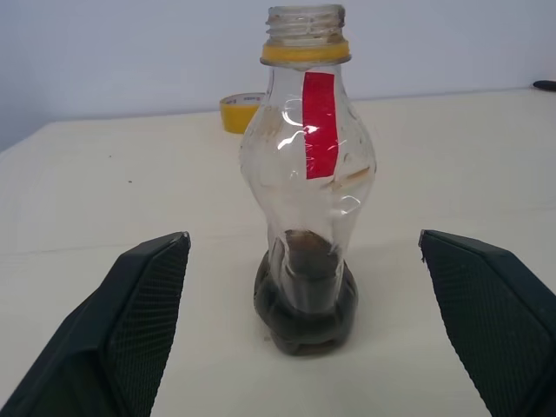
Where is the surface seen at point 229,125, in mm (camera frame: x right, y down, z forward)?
(-62, -111, 453)

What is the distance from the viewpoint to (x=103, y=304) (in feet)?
0.206

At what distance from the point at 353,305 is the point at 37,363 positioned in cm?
13.4

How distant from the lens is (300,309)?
0.153 metres

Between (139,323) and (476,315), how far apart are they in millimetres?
72

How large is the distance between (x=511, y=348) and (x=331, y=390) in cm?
9.6

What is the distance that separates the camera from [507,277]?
6.8 centimetres

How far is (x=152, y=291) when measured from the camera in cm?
7.3

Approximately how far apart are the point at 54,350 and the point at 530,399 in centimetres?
8.4

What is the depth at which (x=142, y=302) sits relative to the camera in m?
0.069

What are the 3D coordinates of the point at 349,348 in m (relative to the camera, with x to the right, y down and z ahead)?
(0.035, 0.067, 0.163)

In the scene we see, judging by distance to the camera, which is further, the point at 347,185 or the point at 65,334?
the point at 347,185

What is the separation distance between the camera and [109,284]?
6.8 centimetres

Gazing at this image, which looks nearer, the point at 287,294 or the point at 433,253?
the point at 433,253

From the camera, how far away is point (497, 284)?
69 millimetres

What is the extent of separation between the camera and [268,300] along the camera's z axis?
162 millimetres

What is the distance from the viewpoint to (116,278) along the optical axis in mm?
69

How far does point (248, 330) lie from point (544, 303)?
0.136 meters

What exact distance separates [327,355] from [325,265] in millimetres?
51

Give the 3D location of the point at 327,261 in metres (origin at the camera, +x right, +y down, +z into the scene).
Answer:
(0.021, 0.021, 0.139)

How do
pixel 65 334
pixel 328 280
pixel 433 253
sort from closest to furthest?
pixel 65 334 < pixel 433 253 < pixel 328 280

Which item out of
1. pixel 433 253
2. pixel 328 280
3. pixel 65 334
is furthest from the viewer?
pixel 328 280
